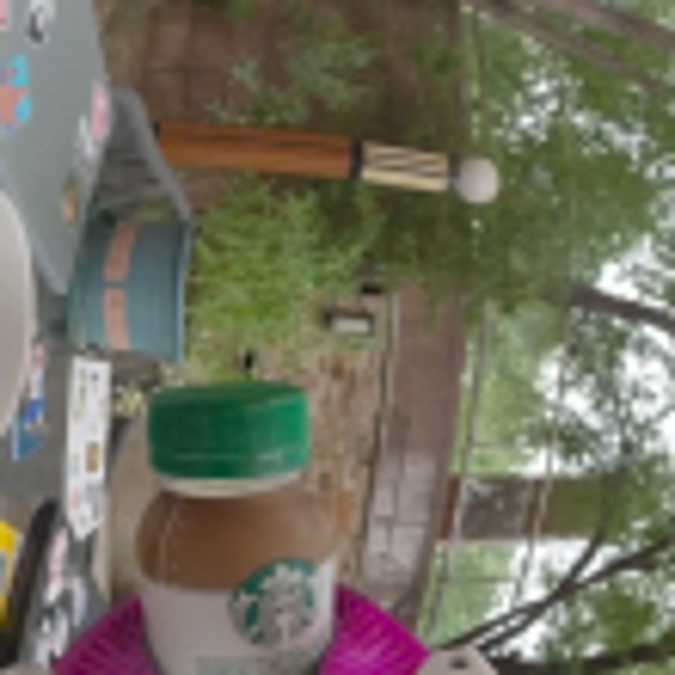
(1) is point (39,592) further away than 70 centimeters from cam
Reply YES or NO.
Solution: NO
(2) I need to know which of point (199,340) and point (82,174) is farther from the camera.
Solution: Point (199,340) is further away.
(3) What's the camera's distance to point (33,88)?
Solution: Depth: 28.7 centimeters.
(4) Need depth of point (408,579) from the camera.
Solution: That's 366.8 centimeters.
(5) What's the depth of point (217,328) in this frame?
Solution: Approximately 47.9 centimeters.
